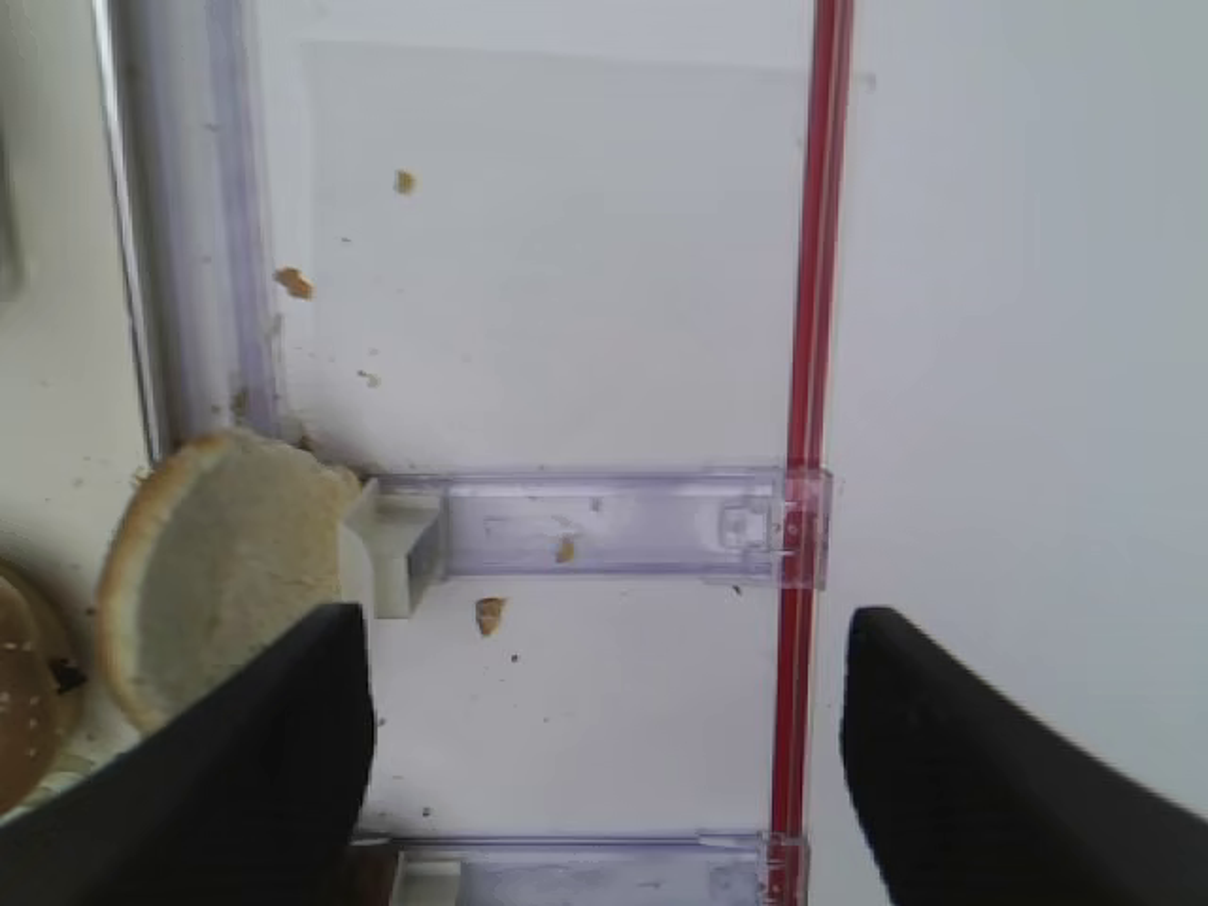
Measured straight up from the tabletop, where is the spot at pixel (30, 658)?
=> Its height is 37 millimeters.
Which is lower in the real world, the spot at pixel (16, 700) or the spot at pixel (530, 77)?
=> The spot at pixel (530, 77) is lower.
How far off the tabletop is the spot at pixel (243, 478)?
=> It's 50 millimeters up.
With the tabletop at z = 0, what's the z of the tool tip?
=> The drop is 161 millimeters.
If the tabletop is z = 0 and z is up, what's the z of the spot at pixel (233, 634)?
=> Its height is 51 millimeters.
